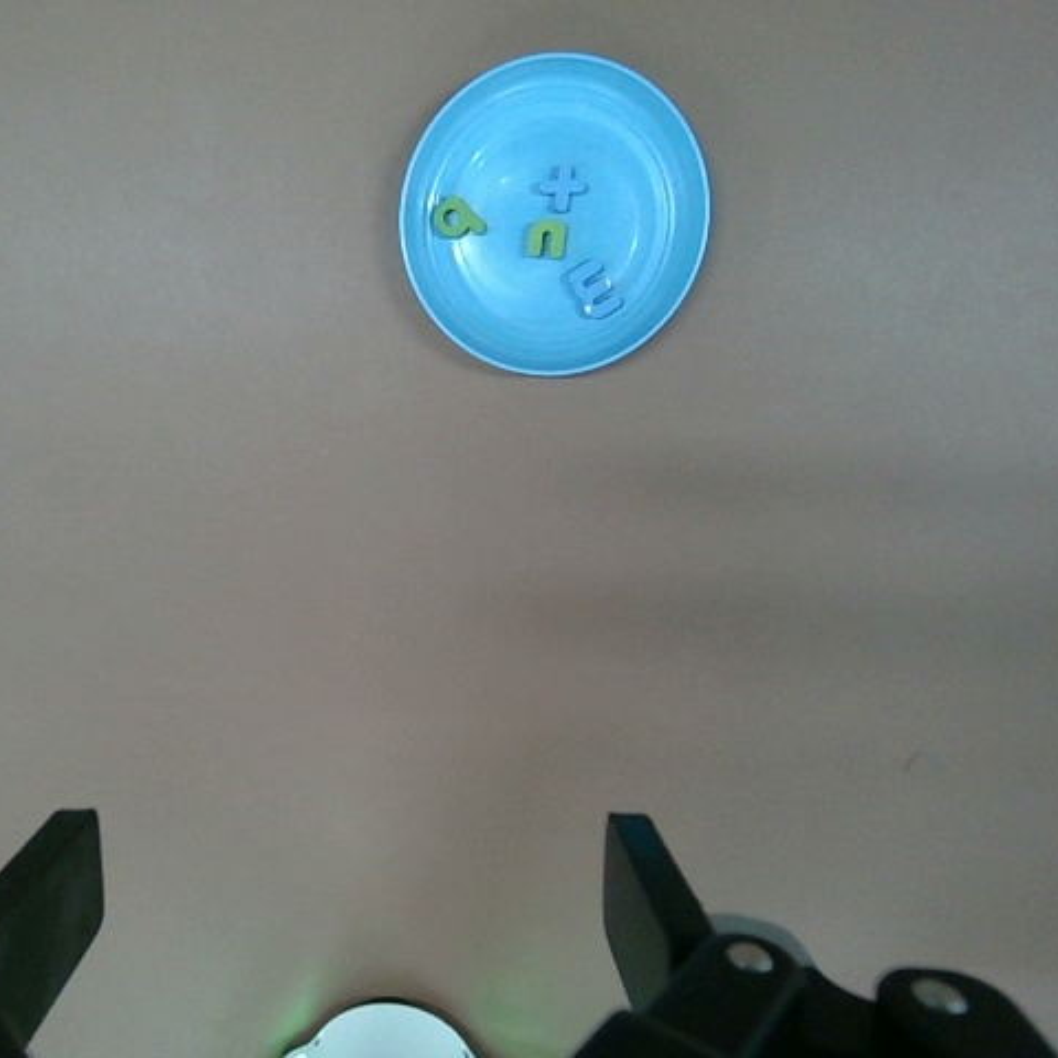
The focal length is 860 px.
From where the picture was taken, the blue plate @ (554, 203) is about 0.566 m away.
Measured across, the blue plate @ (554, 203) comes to 0.199 m.
